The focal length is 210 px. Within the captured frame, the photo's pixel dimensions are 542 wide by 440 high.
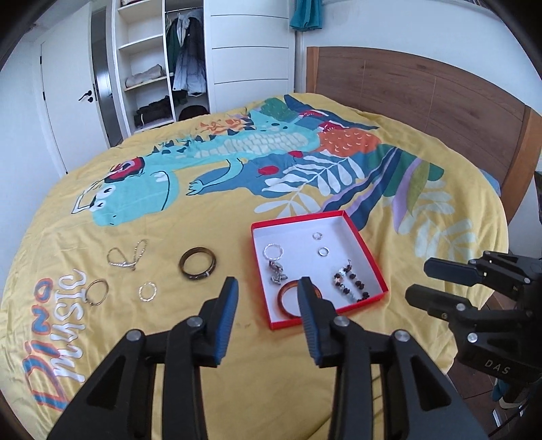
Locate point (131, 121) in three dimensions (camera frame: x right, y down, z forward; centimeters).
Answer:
(-106.6, -83.1, 120.2)

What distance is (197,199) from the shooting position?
0.521 m

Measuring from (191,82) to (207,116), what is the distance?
0.447 metres

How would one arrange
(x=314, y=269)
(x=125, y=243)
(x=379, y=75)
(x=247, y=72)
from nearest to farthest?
(x=314, y=269)
(x=125, y=243)
(x=379, y=75)
(x=247, y=72)

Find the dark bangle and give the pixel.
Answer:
(198,263)

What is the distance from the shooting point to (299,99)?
0.979 meters

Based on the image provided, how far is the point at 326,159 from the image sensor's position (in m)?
0.655

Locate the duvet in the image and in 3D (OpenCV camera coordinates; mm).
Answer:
[237,338], at (-47, 167, 282)

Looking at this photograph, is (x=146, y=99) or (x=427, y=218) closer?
(x=427, y=218)

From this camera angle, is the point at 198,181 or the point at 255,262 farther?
the point at 198,181

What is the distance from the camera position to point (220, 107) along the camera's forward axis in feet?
4.545

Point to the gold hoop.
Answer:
[98, 292]

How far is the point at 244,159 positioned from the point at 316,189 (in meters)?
0.279

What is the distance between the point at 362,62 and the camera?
80.0cm

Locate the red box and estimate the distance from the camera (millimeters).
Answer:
(351,243), 401 millimeters

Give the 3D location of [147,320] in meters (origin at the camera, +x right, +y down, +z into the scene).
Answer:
(-0.212, 0.161, 0.295)

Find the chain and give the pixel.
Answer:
(123, 264)

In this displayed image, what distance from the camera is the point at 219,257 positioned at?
1.300 feet

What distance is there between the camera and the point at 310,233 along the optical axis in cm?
43.5

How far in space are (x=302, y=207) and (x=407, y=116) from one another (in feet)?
2.662

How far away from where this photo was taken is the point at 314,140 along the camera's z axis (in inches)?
29.94

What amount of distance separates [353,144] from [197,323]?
74.4cm

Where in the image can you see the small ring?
[148, 291]
